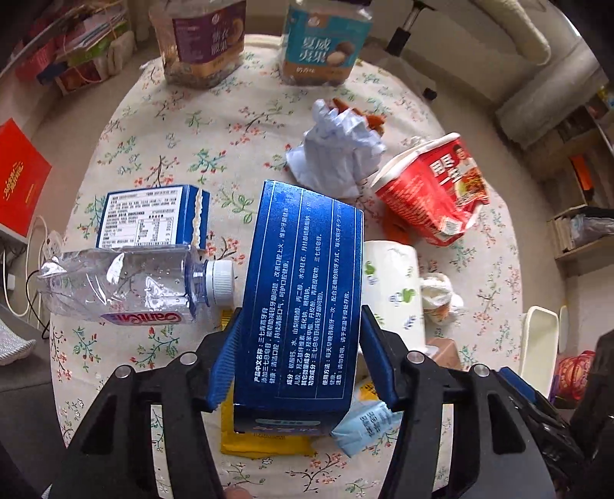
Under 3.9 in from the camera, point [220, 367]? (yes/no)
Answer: Yes
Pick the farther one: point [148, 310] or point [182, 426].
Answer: Point [148, 310] is more distant.
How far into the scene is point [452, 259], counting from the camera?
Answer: Point [452, 259] sits about 9.2 in away.
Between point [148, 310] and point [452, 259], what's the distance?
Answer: Around 11.5 in.
